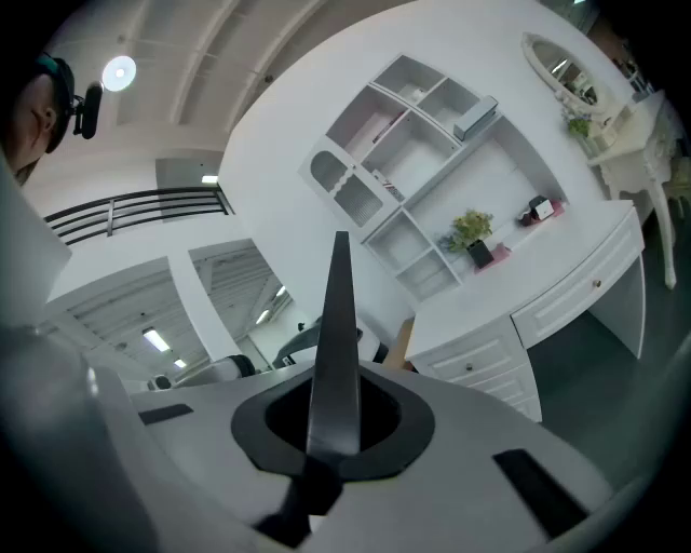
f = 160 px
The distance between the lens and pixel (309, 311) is 173 cm.
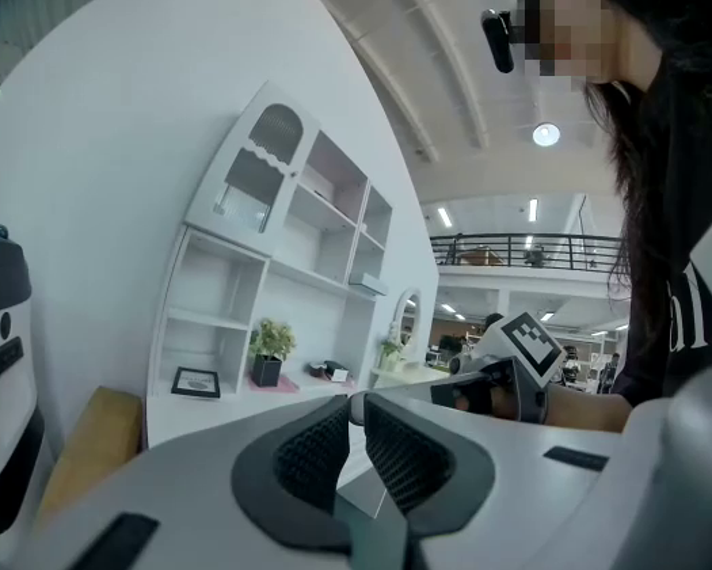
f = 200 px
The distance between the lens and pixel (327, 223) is 106 cm.
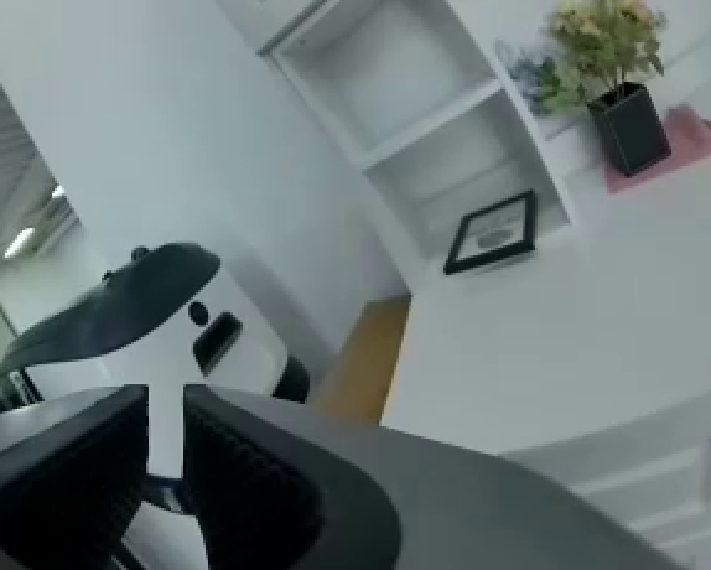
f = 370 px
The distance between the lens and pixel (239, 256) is 112 cm.
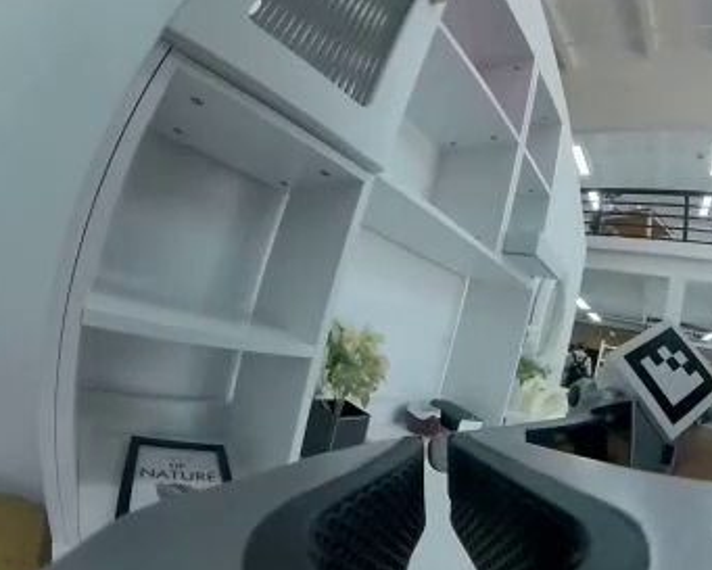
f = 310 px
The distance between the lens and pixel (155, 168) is 46 cm.
